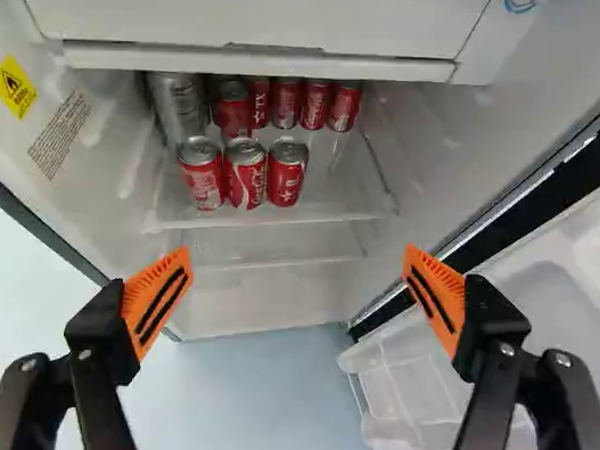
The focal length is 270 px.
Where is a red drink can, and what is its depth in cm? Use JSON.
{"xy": [245, 157], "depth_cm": 35.8}
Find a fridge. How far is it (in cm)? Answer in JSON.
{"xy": [490, 27], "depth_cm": 22.8}
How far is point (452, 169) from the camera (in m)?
0.333
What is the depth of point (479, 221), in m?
0.312
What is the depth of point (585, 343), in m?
0.184
